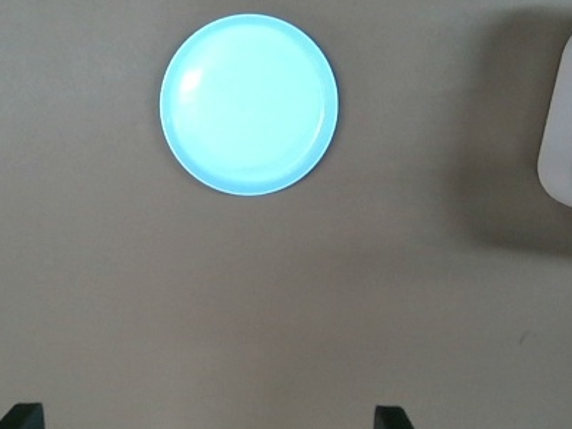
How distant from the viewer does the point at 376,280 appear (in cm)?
64.3

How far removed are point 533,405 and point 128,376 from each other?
48.5 centimetres

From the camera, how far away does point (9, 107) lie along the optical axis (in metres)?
0.59

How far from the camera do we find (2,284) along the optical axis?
0.62 m

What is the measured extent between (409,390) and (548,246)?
0.23m

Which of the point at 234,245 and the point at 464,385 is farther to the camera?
the point at 464,385

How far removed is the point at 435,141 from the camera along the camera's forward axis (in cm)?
61.7

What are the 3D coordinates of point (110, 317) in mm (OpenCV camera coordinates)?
(-206, 121, 637)

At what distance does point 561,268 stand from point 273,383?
1.163 feet

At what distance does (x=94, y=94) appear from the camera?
58.9cm

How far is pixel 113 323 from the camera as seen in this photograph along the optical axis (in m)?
0.64

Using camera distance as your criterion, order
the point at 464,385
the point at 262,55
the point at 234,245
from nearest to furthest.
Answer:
the point at 262,55
the point at 234,245
the point at 464,385

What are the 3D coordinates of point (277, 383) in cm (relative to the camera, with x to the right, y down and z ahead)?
(-1.1, 20.2, 66.2)

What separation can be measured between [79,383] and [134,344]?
0.283ft

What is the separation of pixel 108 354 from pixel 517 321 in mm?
479

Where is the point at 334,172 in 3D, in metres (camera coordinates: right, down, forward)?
(0.052, -0.046, 0.618)

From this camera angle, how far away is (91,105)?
59.1cm

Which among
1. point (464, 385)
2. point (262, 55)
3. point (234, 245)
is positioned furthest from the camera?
point (464, 385)

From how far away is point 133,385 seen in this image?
0.65m

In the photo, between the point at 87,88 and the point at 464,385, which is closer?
the point at 87,88

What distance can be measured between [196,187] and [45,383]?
0.30 metres

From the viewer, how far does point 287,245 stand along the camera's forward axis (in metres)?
0.63
